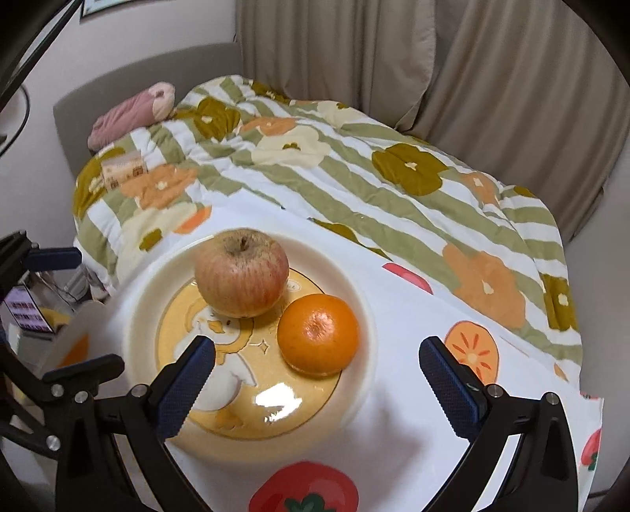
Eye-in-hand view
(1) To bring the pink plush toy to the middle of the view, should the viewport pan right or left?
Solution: left
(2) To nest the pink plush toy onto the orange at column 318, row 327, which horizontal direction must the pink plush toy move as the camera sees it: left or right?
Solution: right
